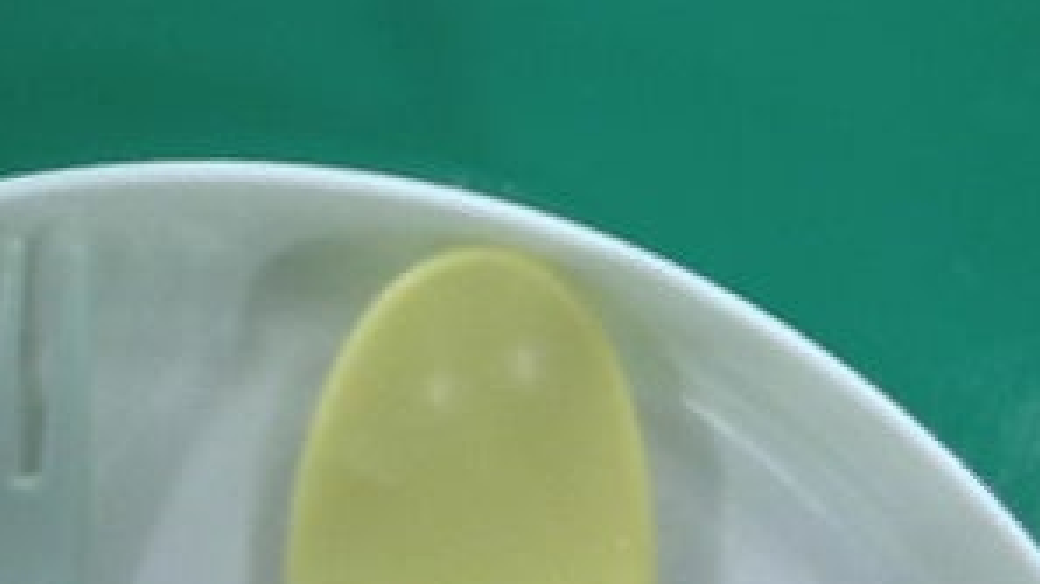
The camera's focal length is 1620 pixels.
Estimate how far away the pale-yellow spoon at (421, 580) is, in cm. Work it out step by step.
Real size ~ 3.5 cm
Edge pixels: (285, 580), (656, 580)
Size in pixels = 656 - 285 = 371 px
Distance from the camera = focal length * real size / size in pixels = 1620 * 3.5 / 371 = 15.3 cm
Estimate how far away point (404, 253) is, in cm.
15.3
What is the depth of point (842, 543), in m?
0.159
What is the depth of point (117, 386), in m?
0.156
